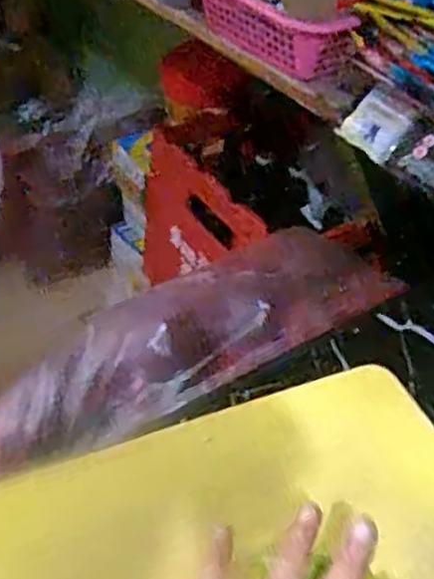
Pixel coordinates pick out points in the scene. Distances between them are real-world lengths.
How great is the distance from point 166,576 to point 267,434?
10.8 cm

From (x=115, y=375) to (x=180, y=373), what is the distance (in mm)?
51

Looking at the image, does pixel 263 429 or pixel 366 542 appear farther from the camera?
pixel 263 429

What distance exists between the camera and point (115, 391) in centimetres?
60.3

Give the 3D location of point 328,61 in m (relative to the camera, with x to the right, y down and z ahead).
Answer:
(0.113, -0.231, 0.718)

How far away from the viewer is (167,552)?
429mm

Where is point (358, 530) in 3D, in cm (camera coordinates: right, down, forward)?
(7.2, 11.9, 38.5)

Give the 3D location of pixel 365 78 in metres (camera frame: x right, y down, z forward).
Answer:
(0.148, -0.210, 0.704)

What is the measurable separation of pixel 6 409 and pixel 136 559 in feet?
0.72

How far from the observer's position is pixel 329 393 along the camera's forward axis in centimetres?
52.0

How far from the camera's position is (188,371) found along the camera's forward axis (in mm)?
609

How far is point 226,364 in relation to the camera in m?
0.61

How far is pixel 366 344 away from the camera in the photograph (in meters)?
0.57

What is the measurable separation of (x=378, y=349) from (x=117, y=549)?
0.24 metres

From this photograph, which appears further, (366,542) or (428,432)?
(428,432)

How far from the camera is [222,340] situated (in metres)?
0.62

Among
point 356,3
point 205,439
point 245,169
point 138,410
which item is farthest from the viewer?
point 245,169

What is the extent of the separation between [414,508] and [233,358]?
197 millimetres

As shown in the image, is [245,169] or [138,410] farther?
[245,169]

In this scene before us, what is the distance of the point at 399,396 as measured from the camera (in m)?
0.53

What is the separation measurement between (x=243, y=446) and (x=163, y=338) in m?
0.16

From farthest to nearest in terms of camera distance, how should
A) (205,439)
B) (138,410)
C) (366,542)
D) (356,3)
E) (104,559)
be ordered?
(356,3)
(138,410)
(205,439)
(104,559)
(366,542)

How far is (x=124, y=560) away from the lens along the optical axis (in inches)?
16.80
